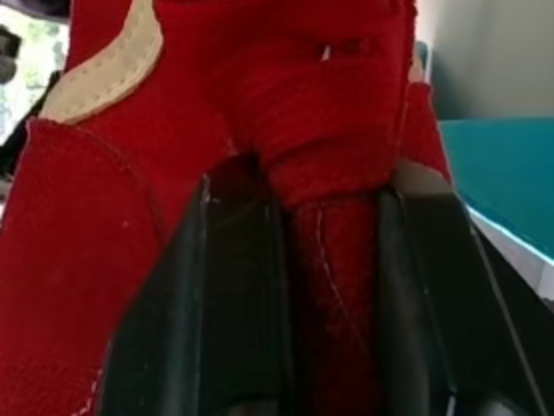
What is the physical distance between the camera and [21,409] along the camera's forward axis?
0.091m

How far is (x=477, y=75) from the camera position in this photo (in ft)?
0.963

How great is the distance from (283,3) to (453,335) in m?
0.043

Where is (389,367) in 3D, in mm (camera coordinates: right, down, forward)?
(10, 14, 72)

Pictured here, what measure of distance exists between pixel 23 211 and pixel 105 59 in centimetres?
2.2

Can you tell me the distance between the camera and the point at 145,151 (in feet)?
0.313

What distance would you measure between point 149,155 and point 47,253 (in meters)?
0.017

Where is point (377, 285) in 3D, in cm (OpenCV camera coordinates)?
(1.0, 0.7, 7.8)

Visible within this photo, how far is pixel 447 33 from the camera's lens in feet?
1.005

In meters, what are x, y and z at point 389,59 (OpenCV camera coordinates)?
(0.012, -0.016, 0.084)

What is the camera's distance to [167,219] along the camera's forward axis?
92mm

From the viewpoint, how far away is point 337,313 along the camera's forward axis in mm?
76

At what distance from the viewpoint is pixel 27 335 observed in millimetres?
94

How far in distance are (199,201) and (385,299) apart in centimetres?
2.2

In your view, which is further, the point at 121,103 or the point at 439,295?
the point at 121,103

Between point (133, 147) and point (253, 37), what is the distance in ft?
0.066

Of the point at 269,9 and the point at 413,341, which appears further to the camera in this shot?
the point at 269,9

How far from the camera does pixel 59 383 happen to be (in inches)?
3.57

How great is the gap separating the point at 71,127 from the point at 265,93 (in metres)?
0.029

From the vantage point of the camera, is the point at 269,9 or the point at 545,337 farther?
the point at 269,9

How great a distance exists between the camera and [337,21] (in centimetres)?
8.5
